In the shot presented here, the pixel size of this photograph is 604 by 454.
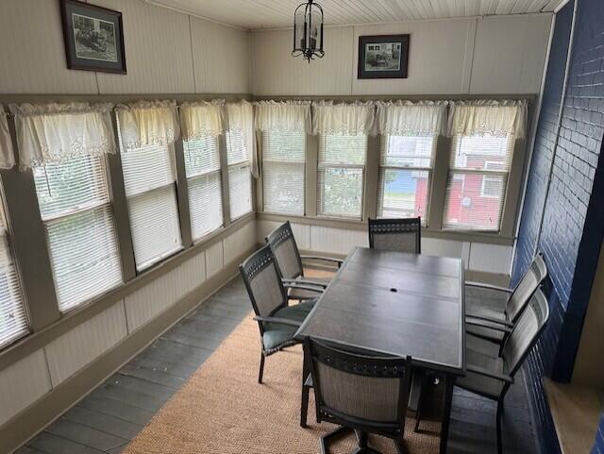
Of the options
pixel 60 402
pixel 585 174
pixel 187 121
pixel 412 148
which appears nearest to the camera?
pixel 585 174

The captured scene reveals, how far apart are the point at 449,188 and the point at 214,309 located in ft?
9.02

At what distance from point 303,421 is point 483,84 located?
3.43 meters

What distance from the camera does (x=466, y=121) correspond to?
3938mm

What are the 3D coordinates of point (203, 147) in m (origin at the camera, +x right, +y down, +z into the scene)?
(-0.96, -0.77, 3.92)

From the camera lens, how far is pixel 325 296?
2654 mm

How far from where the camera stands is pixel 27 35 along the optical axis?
224 centimetres

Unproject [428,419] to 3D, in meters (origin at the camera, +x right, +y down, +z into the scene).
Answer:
(0.82, 1.24, 2.58)

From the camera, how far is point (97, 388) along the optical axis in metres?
2.91

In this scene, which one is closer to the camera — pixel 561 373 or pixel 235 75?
pixel 561 373

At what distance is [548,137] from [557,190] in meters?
0.76

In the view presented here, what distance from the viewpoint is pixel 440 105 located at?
3986 millimetres

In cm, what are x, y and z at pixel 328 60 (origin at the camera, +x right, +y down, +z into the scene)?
(29, -178, 432)

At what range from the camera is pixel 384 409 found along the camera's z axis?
6.15 ft

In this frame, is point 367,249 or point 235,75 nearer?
point 367,249

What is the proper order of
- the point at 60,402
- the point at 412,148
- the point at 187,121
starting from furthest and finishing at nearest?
1. the point at 412,148
2. the point at 187,121
3. the point at 60,402

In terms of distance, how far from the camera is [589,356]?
7.25ft

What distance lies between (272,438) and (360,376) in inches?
39.1

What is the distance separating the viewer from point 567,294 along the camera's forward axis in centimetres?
219

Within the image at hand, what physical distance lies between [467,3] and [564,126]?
4.32 ft

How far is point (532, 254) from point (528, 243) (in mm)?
291

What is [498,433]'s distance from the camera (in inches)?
88.7

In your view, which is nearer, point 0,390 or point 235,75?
point 0,390
